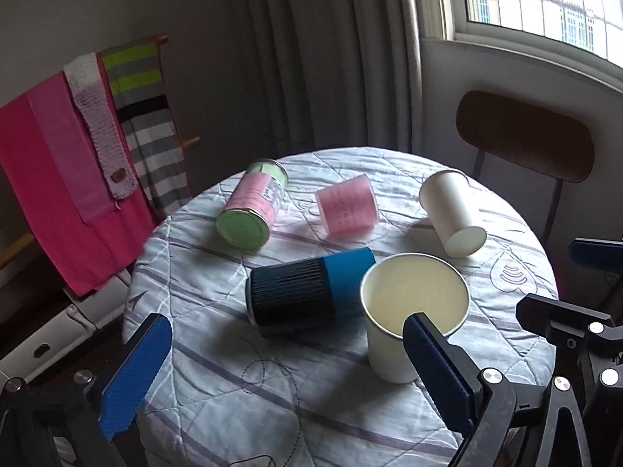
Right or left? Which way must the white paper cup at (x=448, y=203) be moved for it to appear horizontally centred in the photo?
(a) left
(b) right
(a) left
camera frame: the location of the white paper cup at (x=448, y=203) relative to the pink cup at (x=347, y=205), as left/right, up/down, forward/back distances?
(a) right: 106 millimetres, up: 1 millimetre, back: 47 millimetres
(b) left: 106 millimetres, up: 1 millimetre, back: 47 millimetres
(a) right: 106 millimetres, up: 1 millimetre, back: 47 millimetres
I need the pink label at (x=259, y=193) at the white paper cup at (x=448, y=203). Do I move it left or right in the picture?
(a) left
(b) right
(b) right
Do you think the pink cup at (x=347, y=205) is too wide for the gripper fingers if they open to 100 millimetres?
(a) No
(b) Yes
(a) No
